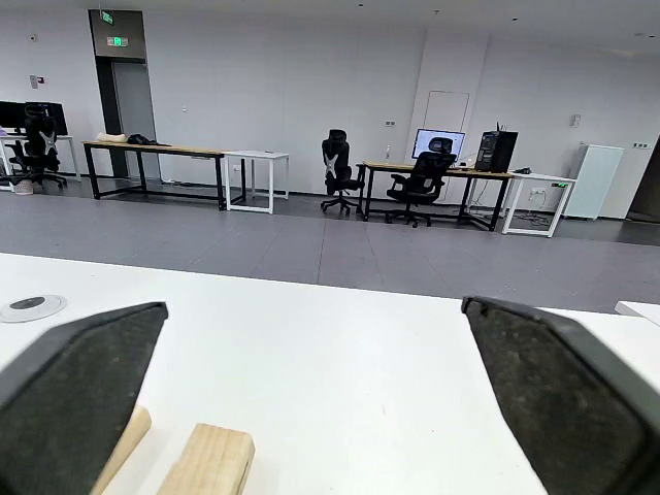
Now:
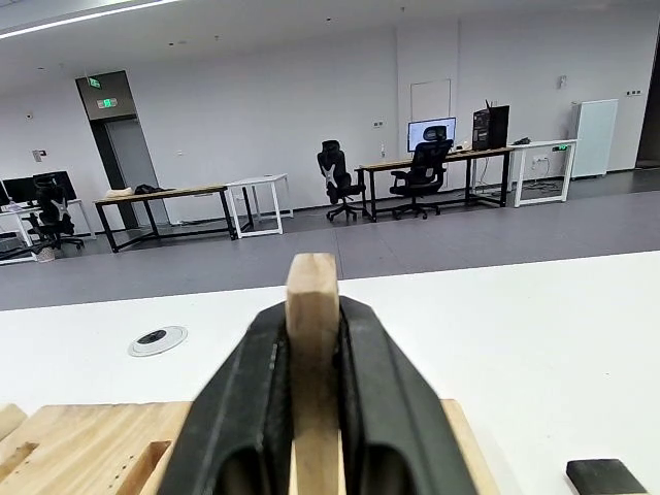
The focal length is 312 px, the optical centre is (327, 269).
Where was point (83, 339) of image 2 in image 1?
out of view
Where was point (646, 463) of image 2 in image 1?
out of view
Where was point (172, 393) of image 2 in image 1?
hidden
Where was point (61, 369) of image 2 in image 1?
out of view
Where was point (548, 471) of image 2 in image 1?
out of view
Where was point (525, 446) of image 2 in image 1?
out of view
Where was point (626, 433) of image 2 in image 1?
out of view
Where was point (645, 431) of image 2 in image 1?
out of view
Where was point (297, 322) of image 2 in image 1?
moved
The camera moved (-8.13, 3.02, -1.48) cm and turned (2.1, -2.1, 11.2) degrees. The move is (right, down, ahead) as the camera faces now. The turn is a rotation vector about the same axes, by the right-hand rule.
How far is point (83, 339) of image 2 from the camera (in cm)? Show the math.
Match in image 1: out of view, so can't triangulate
Depth ≈ 34.8 cm
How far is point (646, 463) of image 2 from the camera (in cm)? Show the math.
Match in image 1: out of view, so can't triangulate
Depth ≈ 15.2 cm
